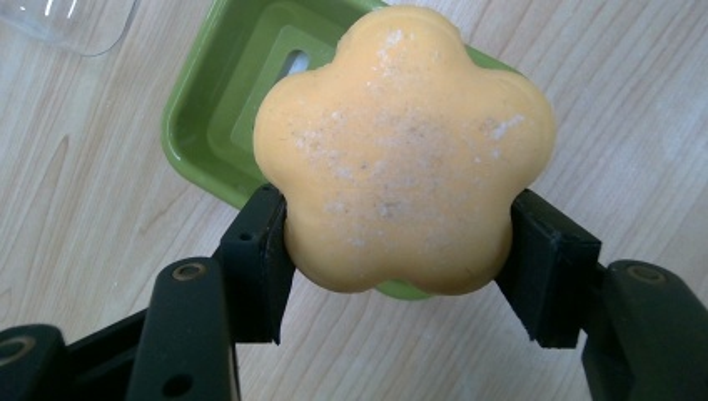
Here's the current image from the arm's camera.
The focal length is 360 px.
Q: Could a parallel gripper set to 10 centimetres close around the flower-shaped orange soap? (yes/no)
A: Yes.
